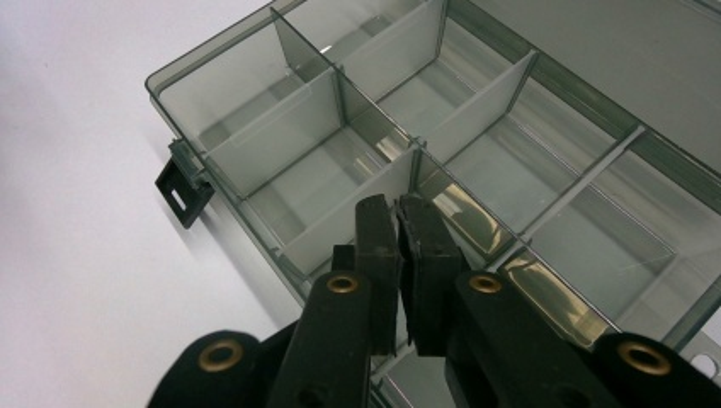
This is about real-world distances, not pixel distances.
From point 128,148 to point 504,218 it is 18.9 cm.
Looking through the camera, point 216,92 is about 17.6 cm away.
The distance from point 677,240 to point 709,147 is 5.2 cm.
